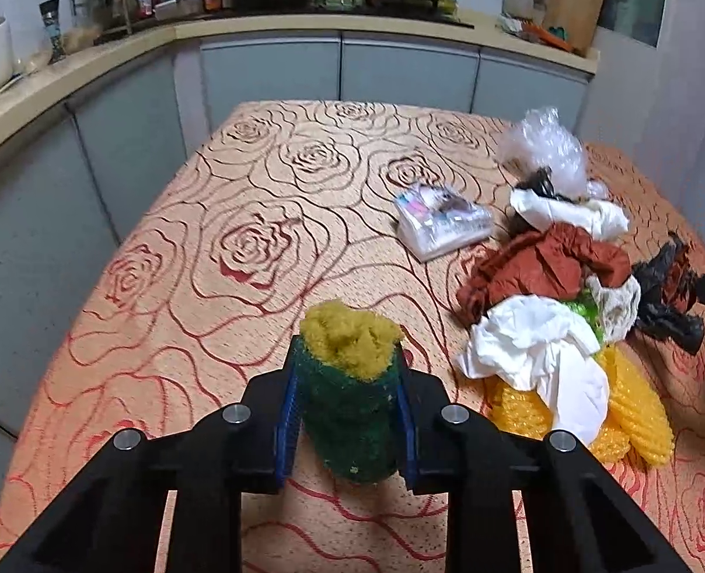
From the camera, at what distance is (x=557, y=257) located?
0.586 ft

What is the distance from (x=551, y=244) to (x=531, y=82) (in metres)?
0.895

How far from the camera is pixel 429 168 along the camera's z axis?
34.9cm

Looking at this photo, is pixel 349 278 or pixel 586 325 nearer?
pixel 586 325

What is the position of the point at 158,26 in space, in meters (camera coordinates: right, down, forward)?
(-0.565, -0.747, 0.730)

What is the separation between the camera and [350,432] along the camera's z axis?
99mm

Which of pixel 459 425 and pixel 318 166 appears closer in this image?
pixel 459 425

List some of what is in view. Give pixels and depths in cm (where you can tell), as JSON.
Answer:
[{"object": "tissue packet", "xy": [443, 219], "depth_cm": 24.9}, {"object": "rose-patterned table", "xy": [237, 245], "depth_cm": 25.4}, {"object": "black bag", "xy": [652, 281]}, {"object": "kitchen counter", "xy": [49, 70]}]

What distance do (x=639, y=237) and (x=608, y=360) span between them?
24.6 centimetres

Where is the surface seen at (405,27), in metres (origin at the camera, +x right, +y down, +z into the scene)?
(0.136, -0.622, 0.702)

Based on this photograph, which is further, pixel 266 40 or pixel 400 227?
pixel 266 40

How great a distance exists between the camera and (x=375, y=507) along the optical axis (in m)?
0.141

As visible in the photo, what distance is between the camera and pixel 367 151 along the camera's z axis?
14.38 inches

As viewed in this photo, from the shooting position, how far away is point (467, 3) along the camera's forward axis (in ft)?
3.381

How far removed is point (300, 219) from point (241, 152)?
14.3cm

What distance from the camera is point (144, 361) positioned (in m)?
0.182

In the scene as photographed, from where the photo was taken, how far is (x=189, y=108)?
820mm

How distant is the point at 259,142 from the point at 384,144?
14.1 cm
